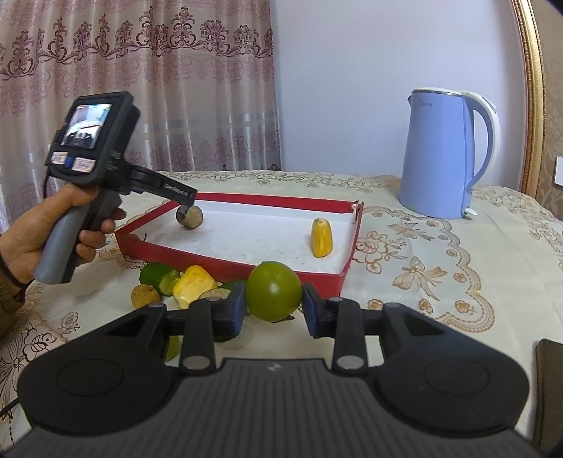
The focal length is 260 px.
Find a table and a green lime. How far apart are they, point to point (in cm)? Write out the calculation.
Table: pixel (439, 254), depth ~ 29.9 cm
Green lime: pixel (273, 291), depth ~ 12.7 cm
Offset in the image plane ~ 22.2 cm
Depth offset = 29.9 - 12.7 = 17.2 cm
Distance = sqrt(offset in the image plane**2 + depth offset**2) = sqrt(22.2**2 + 17.2**2) = 28.1 cm
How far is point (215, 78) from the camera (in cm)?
111.3
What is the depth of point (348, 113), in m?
1.136
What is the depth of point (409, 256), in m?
0.301
